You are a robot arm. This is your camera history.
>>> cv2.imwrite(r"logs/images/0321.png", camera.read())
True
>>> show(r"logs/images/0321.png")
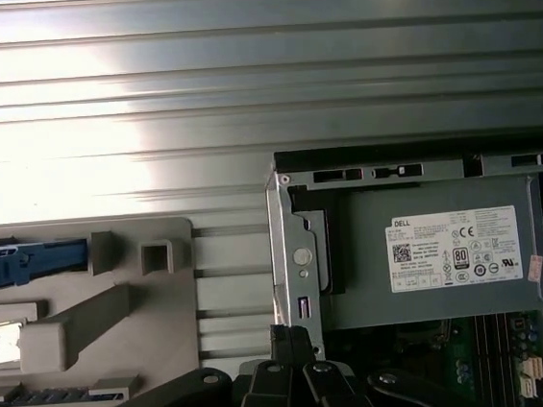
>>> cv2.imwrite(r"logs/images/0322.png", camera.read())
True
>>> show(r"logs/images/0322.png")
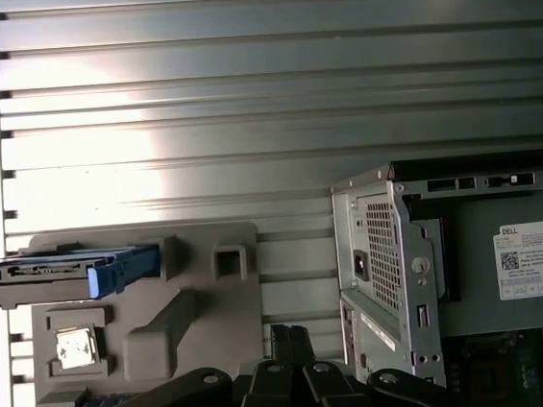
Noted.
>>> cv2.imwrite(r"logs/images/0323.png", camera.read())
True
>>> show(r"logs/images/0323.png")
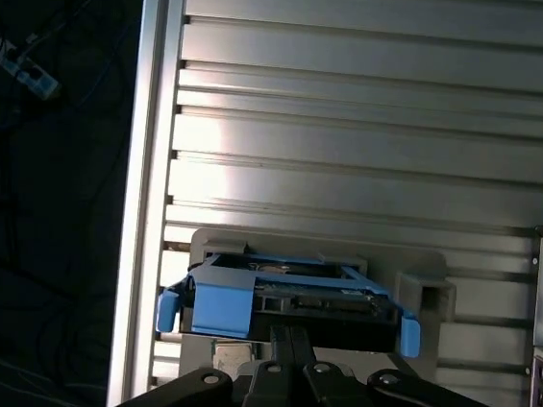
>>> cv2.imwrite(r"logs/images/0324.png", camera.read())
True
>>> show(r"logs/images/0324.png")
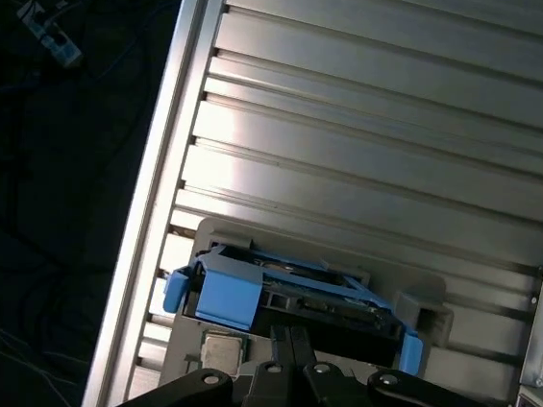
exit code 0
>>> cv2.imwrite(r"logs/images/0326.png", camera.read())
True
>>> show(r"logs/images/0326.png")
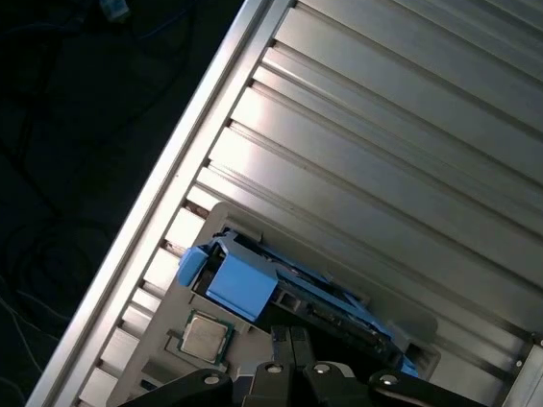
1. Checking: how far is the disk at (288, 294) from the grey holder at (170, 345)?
Roughly 7.1 in.
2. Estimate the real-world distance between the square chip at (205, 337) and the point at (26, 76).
Roughly 46.0 in.
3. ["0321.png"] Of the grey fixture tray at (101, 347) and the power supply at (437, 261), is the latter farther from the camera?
nope
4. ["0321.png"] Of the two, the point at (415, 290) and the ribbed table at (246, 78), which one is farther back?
It would be the ribbed table at (246, 78).
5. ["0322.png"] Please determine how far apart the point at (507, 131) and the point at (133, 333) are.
They're about 15.4 in apart.
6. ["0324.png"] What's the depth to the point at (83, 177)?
The camera is 44.4 in from the point at (83, 177).
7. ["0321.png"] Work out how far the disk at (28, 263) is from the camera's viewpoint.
About 9.6 in from the camera.
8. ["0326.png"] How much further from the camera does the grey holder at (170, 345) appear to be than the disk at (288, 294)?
Roughly 5.4 in farther from the camera.
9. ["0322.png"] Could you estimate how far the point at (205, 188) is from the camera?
14.7 in.
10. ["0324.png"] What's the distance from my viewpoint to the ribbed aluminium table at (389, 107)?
It's about 13.1 in away.
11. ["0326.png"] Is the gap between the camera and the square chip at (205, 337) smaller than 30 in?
yep
